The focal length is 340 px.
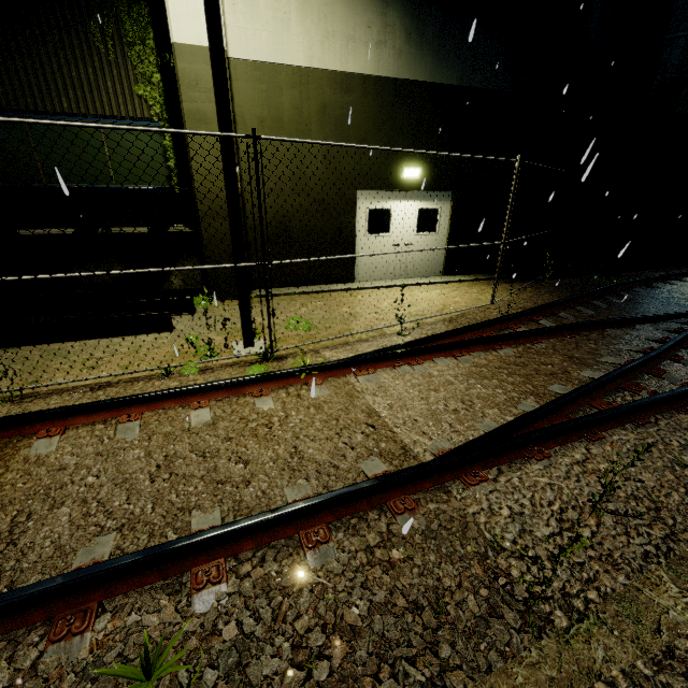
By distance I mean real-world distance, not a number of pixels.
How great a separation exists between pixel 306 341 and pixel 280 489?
3.62 metres

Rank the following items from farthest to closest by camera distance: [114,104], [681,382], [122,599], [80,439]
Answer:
[114,104] > [681,382] > [80,439] > [122,599]

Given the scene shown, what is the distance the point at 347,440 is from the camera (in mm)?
3494

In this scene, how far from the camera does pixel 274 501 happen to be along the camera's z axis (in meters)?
2.77

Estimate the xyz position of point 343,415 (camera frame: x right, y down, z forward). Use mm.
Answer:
(-6, 806, 3877)

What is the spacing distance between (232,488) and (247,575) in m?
0.80

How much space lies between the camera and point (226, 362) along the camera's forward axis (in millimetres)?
5293

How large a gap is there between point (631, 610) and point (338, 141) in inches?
372

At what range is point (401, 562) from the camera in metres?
2.34

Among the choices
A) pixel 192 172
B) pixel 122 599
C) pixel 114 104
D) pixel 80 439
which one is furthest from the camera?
pixel 114 104

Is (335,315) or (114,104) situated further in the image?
(114,104)

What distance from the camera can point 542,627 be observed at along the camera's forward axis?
2.09 metres

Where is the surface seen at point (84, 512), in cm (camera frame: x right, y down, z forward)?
(-202, 131, 267)

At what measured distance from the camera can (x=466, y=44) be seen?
339 inches

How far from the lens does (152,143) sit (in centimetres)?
884

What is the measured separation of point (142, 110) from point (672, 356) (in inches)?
470

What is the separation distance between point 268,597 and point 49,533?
1.72 m

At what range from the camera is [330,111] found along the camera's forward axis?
8219 mm

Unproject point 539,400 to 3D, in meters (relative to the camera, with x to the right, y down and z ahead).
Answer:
(2.38, 0.69, 4.19)

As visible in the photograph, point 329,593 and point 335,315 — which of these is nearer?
point 329,593

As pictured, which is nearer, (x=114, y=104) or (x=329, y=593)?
(x=329, y=593)

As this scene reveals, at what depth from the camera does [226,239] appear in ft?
26.6

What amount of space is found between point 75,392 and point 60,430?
1.08 metres
